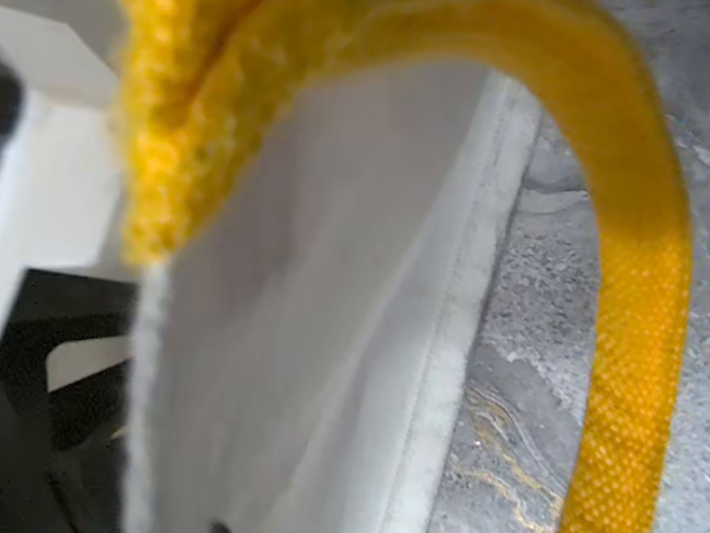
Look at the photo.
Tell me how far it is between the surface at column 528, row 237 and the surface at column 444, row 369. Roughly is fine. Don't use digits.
Five centimetres

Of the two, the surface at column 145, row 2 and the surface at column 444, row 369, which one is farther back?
The surface at column 444, row 369

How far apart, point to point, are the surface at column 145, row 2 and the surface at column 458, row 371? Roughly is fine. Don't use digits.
Twenty-four centimetres

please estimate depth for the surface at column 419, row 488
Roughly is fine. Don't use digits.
Twenty-nine centimetres

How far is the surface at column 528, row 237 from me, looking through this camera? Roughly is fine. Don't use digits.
Twenty-eight centimetres

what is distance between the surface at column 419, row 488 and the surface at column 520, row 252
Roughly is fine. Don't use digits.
Nine centimetres

